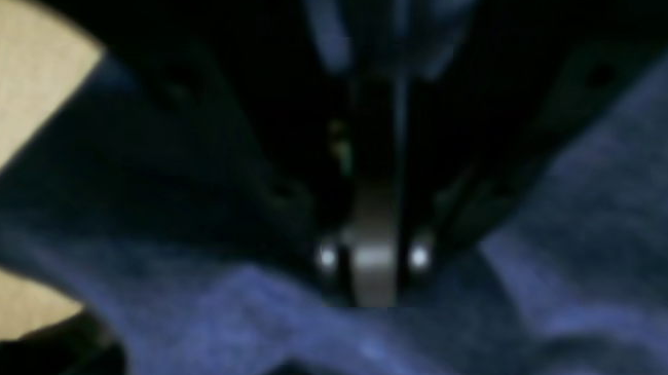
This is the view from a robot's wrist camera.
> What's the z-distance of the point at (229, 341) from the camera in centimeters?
13.3cm.
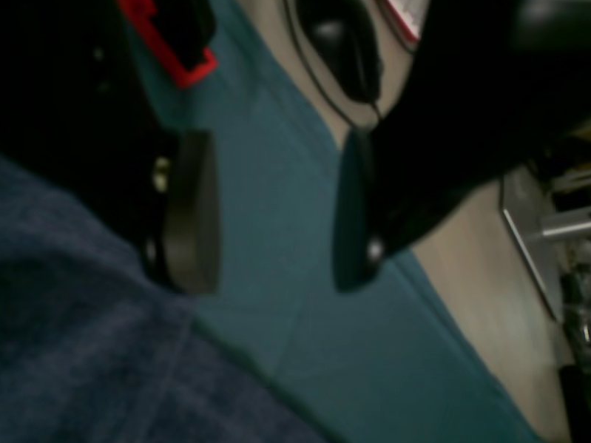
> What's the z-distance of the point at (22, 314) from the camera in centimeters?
11.4cm.
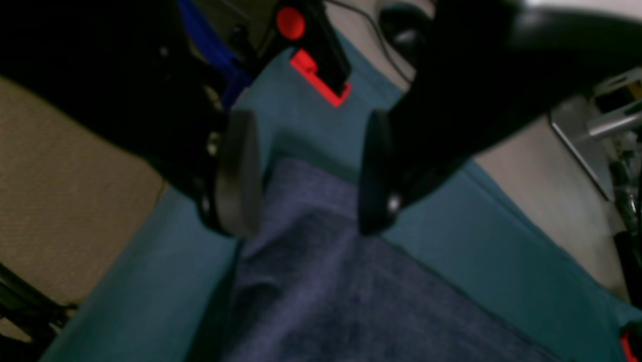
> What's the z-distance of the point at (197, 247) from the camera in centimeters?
16.2cm.
